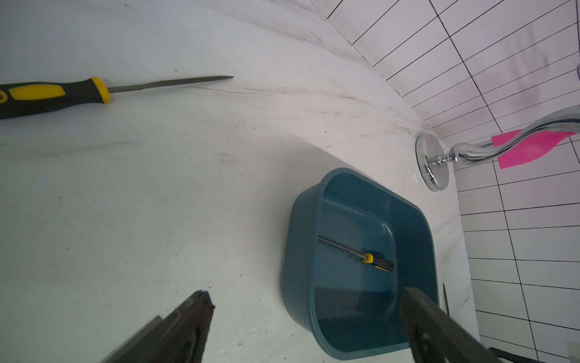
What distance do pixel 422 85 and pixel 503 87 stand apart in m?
0.19

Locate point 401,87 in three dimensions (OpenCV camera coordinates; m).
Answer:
(0.272, -0.231, 0.536)

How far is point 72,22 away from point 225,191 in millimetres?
163

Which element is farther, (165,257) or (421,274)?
(421,274)

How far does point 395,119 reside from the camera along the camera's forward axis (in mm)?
493

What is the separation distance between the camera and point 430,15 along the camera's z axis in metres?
0.39

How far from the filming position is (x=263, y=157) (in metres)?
0.24

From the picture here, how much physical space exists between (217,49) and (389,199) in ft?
0.91

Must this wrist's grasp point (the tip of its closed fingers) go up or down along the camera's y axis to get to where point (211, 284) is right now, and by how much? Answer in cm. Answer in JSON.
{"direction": "down", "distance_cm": 3.3}

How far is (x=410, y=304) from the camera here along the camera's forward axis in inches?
3.36

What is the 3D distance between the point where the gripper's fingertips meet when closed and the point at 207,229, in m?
0.12

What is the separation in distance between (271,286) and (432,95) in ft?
1.99

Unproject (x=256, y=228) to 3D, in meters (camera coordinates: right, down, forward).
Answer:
(-0.043, 0.046, 0.213)

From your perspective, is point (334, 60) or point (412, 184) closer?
point (334, 60)

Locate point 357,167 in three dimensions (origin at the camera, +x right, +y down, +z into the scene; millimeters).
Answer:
(102, -23, 351)

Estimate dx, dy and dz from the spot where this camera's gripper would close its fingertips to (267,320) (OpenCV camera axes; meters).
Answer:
(-0.031, 0.077, 0.105)

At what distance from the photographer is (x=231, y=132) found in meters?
0.22

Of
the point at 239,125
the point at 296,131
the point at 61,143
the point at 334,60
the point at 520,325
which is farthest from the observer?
the point at 520,325

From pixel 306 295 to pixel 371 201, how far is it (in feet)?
0.56

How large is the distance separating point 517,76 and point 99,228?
2.562 ft

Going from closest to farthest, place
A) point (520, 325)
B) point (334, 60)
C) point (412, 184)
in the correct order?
point (334, 60)
point (412, 184)
point (520, 325)

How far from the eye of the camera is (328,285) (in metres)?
0.25

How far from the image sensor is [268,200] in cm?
22.8

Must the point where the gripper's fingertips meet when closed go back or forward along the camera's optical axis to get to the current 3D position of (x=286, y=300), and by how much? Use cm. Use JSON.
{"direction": "forward", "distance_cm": 11.1}

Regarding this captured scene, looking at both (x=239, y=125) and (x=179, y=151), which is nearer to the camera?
(x=179, y=151)

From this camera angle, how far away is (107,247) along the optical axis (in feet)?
0.46

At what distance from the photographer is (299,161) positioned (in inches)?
10.61
